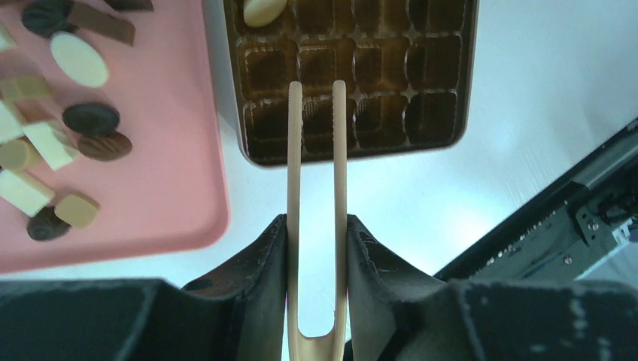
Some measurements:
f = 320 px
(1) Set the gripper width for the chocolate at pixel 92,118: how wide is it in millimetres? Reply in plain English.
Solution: From the image, the width of the chocolate at pixel 92,118 is estimated at 25 mm.
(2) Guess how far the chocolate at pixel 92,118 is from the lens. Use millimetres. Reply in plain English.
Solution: The z-distance from the camera to the chocolate at pixel 92,118 is 239 mm.
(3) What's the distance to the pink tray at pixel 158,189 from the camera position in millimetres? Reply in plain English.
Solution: In camera coordinates, the pink tray at pixel 158,189 has a depth of 284 mm.
